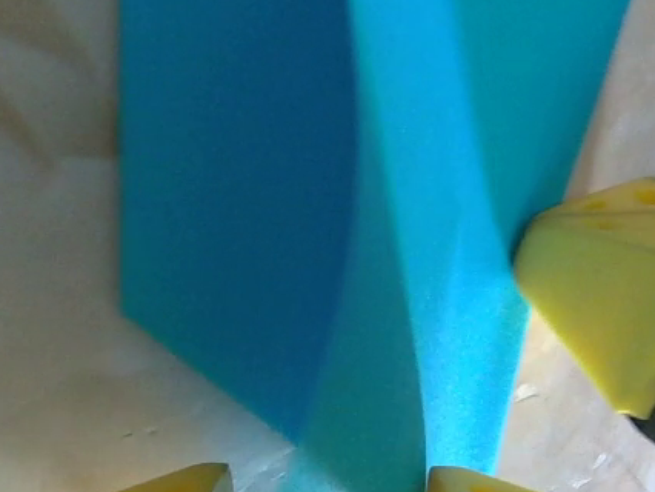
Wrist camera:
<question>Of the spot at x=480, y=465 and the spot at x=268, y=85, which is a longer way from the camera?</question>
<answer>spot at x=480, y=465</answer>
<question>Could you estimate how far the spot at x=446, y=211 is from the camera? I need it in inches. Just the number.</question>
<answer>4.4</answer>
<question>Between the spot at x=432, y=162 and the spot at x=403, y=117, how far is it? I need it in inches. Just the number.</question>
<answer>0.5</answer>
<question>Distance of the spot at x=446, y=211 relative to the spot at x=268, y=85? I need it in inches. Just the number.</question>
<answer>1.8</answer>
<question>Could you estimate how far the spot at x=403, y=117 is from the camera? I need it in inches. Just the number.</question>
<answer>3.8</answer>
